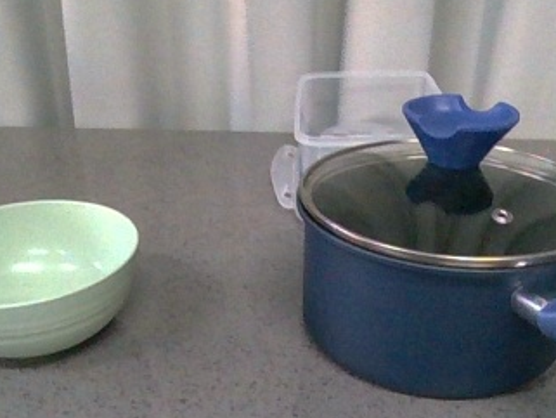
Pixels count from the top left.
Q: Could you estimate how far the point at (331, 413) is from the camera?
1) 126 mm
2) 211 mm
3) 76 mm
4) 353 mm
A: 4
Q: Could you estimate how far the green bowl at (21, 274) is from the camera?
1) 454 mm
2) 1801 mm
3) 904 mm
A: 1
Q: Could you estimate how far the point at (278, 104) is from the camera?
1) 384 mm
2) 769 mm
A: 2
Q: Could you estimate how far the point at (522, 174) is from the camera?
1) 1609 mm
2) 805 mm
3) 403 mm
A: 3
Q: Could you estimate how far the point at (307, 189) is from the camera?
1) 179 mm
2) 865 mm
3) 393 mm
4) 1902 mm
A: 3
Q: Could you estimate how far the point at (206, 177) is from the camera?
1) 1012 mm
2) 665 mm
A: 2
